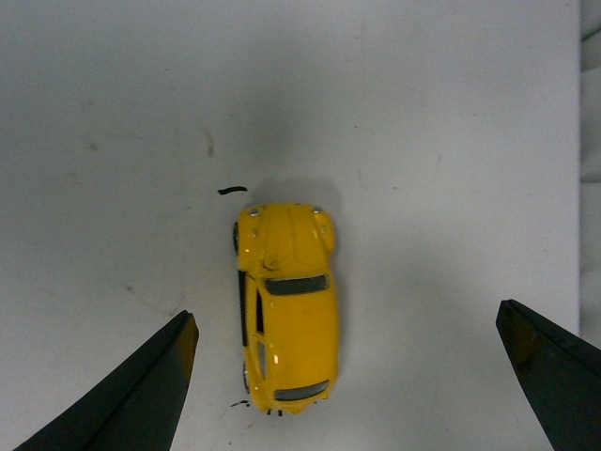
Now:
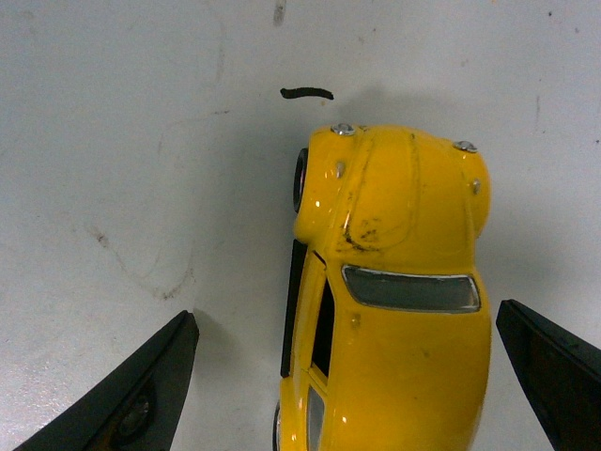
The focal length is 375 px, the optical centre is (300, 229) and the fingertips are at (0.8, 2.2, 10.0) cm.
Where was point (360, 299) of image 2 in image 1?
[273, 294]
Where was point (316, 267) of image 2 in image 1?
[251, 282]
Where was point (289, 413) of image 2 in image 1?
[250, 364]
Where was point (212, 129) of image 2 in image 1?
[183, 218]
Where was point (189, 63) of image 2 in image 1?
[165, 185]
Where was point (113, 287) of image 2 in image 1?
[140, 315]
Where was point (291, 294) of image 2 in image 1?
[241, 299]
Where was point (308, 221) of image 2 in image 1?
[244, 259]
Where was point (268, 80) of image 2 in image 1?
[210, 186]
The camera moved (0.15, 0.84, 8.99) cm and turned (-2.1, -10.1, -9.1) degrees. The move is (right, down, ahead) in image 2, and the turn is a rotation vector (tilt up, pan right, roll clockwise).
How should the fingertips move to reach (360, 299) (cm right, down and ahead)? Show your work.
In image 1: (273, 294)
Lens distortion: small
Corrected for the turn = (273, 294) rotated by (2.1, 10.1, 9.1) degrees = (330, 280)
Parallax in x = 330 - 360 = -30 px
Pixels from centre = 330 - 300 = 30 px
Depth = (focal length × move right - pixels from centre × move ahead) / parallax = (375 × 0.15 - 30 × 8.99) / (-30) = (56.25 - 269.7) / (-30) = -213.45 / (-30) = 7.1 cm
Right of the camera = (x - centre x) × depth / focal length = (360 - 300) × 7.1 / 375 = 1.1 cm
Down from the camera = (y - centre y) × depth / focal length = (299 - 229) × 7.1 / 375 = 1.3 cm
Offset = (right, down, depth) - fingertips = (1.1, 1.3, 7.1) - (0.8, 2.2, 10.0) = (0.3, -0.9, -2.9) cm
If I closed now, would that point be between the fingertips? no
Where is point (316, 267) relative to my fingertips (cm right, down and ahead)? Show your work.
In image 1: (251, 282)
Lens distortion: small
Corrected for the turn = (251, 282) rotated by (2.1, 10.1, 9.1) degrees = (311, 265)
Parallax in x = 311 - 316 = -5 px, too small to triangulate
Estimated depth ≈ 8.3 cm
Right of the camera = (x - centre x) × depth / focal length = (316 - 300) × 8.3 / 375 = 0.4 cm
Down from the camera = (y - centre y) × depth / focal length = (267 - 229) × 8.3 / 375 = 0.8 cm
Offset = (right, down, depth) - fingertips = (0.4, 0.8, 8.3) - (0.8, 2.2, 10.0) = (-0.4, -1.4, -1.7) cm
If I closed now, would that point be between the fingertips? no
